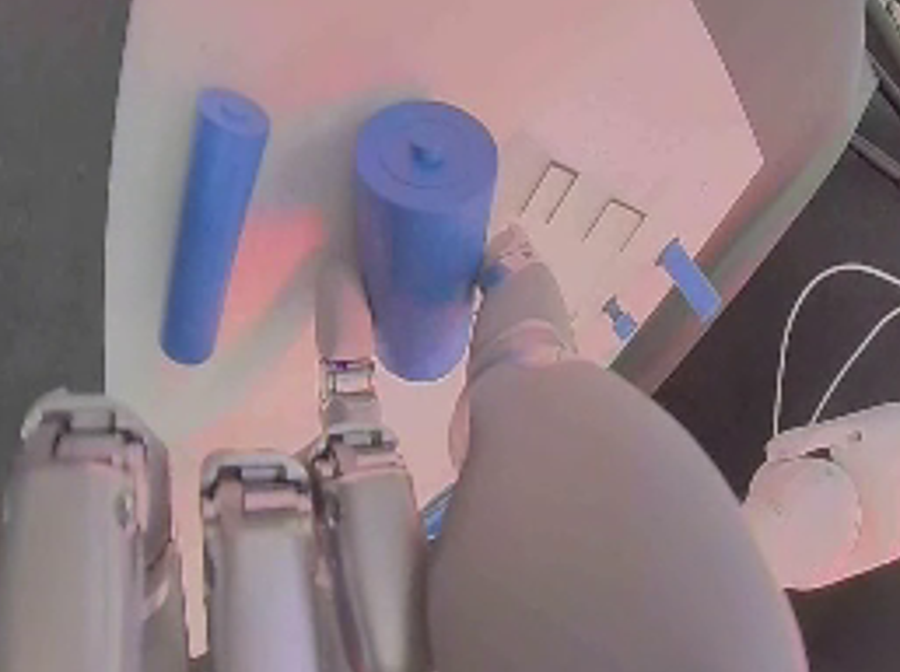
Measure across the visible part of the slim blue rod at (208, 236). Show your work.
Real size ≈ 5.0 cm
Endpoints: (183, 363), (237, 95)
Size in pixels = √((237 − 183)² + (363 − 95)²) = 273 px
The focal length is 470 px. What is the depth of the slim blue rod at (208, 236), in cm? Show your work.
Distance from the camera = focal length × real size / size in pixels = 470 × 5.0 / 273 = 8.6 cm
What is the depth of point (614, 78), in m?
0.145
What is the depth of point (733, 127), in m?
0.231
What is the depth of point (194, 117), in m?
0.079
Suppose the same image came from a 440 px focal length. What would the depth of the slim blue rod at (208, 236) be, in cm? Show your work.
Distance from the camera = focal length × real size / size in pixels = 440 × 5.0 / 273 = 8.1 cm
